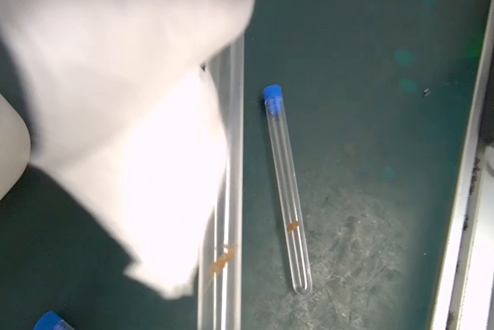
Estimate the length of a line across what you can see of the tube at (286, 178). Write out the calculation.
Real span ~ 16.1 cm
Opposite edges: (272, 85), (304, 294)
Span in pixels = sqrt((304 - 272)**2 + (294 - 85)**2) = 211 px
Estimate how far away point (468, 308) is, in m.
0.22
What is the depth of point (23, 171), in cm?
23.3
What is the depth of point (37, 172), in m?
0.23
